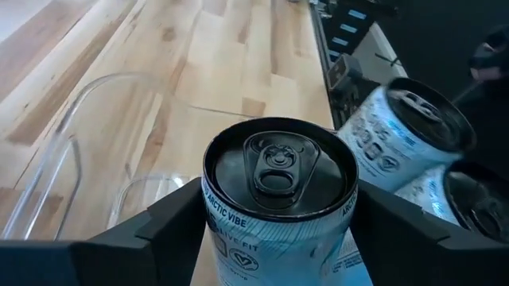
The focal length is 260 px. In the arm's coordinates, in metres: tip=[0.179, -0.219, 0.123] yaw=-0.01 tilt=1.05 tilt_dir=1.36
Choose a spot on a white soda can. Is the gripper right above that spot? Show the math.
White soda can: pixel (277, 171)
Spot straight below the gripper: (280, 190)
Error right in the image: about -0.009 m
Error up in the image: about -0.004 m
Image right, in the arm's axes = (cos(yaw), sin(yaw)) = (cos(-0.01), sin(-0.01)) = (1.000, -0.010)
Image up, in the arm's axes = (-sin(yaw), cos(yaw)) = (0.010, 1.000)
Move = error right * image right + error up * image up = -0.009 * (1.000, -0.010) + (-0.004) * (0.010, 1.000) = (-0.009, -0.004) m
New position = tip + move = (0.179, -0.219) + (-0.009, -0.004) = (0.170, -0.223) m
Distance to move = sqrt((-0.009)^2 + (-0.004)^2) = 0.010 m
Lined up (within 0.02 m)? 0.010 < 0.02, so yes
